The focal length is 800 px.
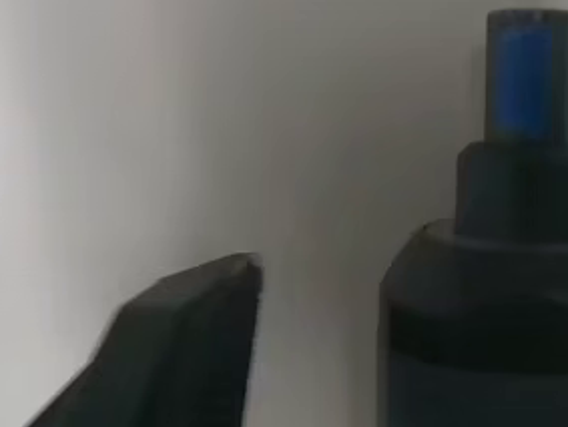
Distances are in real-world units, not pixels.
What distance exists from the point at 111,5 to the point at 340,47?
33 millimetres

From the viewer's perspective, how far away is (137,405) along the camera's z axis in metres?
0.070

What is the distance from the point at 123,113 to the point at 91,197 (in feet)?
0.043

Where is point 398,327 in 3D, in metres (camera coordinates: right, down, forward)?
(0.012, 0.012, 0.085)

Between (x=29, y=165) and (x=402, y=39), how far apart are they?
5.7 cm

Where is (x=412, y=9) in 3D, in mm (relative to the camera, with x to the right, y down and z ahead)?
(17, -27, 104)

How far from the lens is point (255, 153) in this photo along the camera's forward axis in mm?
112

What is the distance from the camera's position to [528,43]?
8.2 cm

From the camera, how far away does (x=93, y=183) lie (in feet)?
0.391

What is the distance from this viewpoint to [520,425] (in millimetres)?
77

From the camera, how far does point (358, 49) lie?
4.18 inches

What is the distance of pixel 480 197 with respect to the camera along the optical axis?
84 mm

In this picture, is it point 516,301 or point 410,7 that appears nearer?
point 516,301

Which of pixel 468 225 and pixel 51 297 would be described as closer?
pixel 468 225

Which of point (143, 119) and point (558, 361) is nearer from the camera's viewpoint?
point (558, 361)

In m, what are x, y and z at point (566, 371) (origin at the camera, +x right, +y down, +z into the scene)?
(0.028, 0.016, 0.076)

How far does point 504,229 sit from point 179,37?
0.055 meters

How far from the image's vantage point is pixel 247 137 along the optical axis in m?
0.112

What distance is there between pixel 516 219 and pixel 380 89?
0.032 meters

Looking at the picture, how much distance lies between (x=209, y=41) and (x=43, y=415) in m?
0.058

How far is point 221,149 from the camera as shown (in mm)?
113
